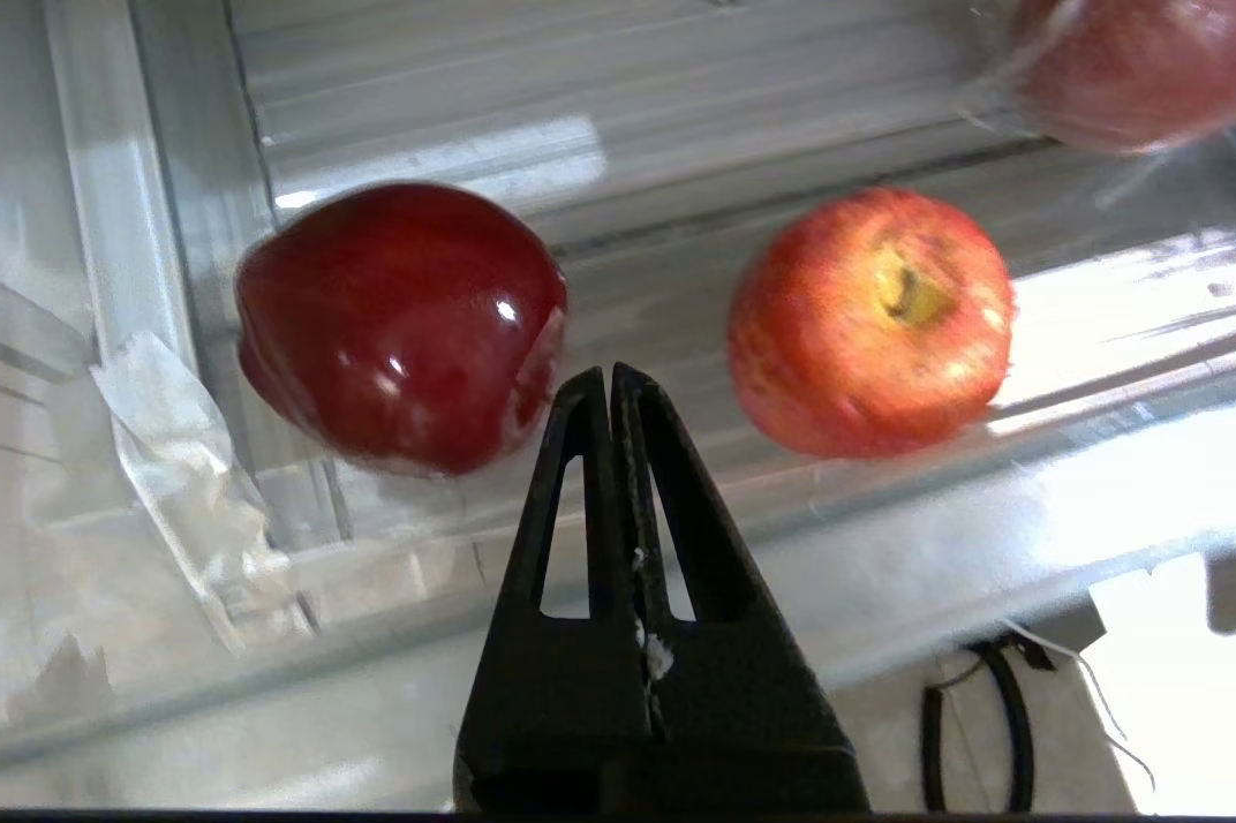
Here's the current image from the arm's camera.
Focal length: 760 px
**Question:** If a laser pointer held at the dark red apple near column 402, row 325 put its dot on the orange-red apple near column 871, row 319, in which direction across the image was it shining, left or right?
**Answer:** right

**Question:** Using clock directions with 12 straight ahead, is the orange-red apple near column 871, row 319 nearer 9 o'clock or 3 o'clock for someone behind the camera facing the same way?
**Answer:** 3 o'clock

**Question:** To get rid of the dark red apple near column 402, row 325 with a single half-width crop, which side should I cut away, right or left?
**Answer:** left

